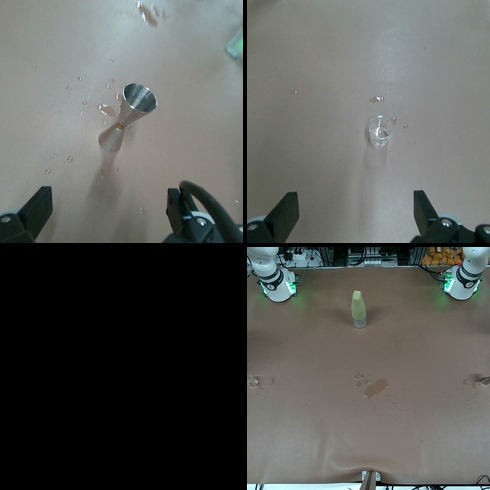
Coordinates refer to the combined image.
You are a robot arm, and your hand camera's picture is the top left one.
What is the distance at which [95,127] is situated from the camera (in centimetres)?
34.1

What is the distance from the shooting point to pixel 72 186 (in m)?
0.271

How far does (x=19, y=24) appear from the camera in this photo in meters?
0.416

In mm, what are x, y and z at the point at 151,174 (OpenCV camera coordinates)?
(50, 90, 328)

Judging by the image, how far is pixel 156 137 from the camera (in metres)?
0.380

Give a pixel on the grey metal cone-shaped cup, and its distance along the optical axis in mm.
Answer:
(128, 116), 254 mm

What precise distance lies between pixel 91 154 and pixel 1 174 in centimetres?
12.3

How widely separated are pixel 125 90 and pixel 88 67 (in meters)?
0.197

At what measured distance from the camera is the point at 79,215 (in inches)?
9.99

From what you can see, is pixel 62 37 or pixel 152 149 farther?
pixel 62 37

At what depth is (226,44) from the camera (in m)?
0.789

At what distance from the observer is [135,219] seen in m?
0.277

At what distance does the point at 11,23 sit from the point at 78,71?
175 mm

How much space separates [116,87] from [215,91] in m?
0.319

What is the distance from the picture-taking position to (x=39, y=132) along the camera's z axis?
0.297 metres

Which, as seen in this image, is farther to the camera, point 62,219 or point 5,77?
point 5,77

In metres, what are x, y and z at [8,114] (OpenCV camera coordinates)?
(-0.171, -0.010, 0.295)

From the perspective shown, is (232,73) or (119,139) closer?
(119,139)
